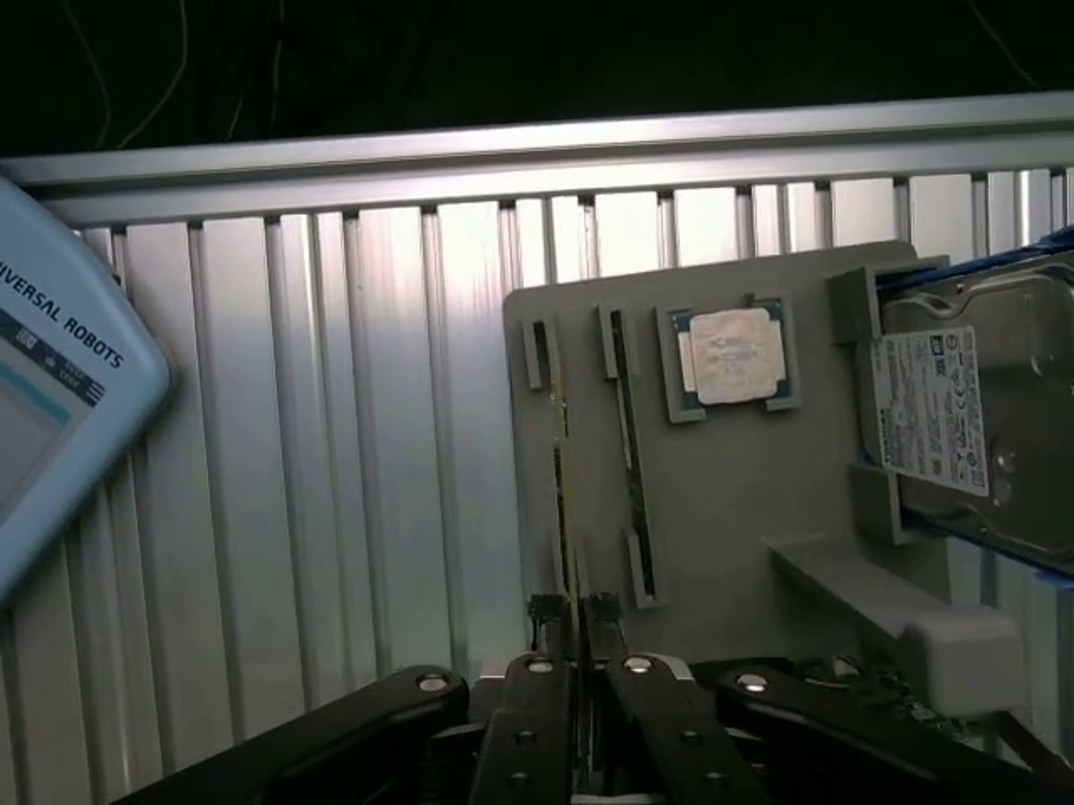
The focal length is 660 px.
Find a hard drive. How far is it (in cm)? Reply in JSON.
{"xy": [965, 411], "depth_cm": 23.9}
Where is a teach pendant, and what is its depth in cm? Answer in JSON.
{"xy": [51, 386], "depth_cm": 30.4}
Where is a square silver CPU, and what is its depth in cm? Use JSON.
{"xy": [734, 356], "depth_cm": 31.3}
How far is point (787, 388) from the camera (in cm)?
31.5
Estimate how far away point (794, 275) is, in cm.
32.5
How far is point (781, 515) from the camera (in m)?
0.329
